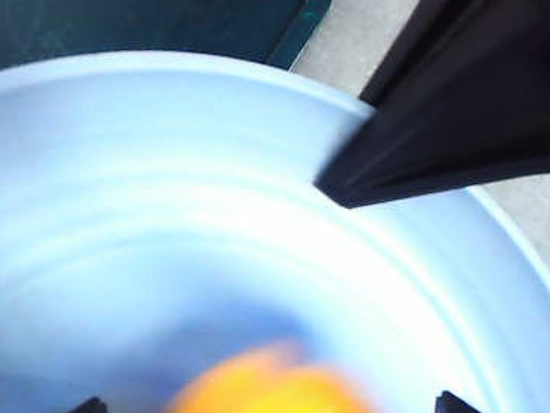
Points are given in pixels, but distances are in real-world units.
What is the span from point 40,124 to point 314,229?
0.208ft

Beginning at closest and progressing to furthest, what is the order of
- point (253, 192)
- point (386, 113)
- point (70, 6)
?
point (386, 113) < point (253, 192) < point (70, 6)

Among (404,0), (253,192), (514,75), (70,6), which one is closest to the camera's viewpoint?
(514,75)

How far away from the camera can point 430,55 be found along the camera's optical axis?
0.402 feet

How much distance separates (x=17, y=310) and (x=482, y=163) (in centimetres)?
9.5

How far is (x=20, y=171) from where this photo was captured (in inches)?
5.19

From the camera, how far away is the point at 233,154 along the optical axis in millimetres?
147

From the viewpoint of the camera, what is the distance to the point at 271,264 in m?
0.158

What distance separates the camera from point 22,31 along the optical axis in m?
0.281

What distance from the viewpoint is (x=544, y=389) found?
15.4 centimetres

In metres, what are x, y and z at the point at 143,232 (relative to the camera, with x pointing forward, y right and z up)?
(0.149, -0.028, -0.006)

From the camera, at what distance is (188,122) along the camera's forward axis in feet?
0.454

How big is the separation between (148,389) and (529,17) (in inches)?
4.03

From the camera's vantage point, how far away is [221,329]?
6.04 inches

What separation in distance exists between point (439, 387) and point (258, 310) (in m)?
0.046

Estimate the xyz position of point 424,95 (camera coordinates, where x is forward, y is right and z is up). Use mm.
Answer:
(122, 26, 19)

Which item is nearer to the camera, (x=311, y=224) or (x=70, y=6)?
(x=311, y=224)

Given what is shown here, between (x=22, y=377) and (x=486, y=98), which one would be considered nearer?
(x=486, y=98)

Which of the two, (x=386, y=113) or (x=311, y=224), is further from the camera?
(x=311, y=224)

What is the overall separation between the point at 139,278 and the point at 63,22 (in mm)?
174

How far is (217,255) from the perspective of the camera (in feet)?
0.507

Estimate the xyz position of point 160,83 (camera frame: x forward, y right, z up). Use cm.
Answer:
(13.0, -2.1, 2.3)
